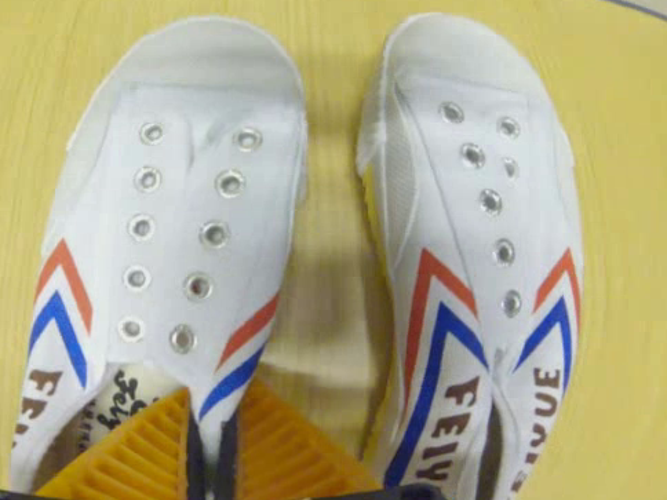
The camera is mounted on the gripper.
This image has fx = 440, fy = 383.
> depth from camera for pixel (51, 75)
16.5 centimeters or so.
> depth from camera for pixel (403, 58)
15.3 centimeters or so.
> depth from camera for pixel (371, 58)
18.7 centimeters or so.
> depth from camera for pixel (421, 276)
13.9 centimeters or so.
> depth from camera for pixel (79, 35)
17.0 centimeters or so.
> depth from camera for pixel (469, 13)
20.2 centimeters or so.
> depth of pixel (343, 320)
It's roughly 16.7 centimeters from the lens.
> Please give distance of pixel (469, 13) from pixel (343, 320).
Best guess: 19.2 centimeters.
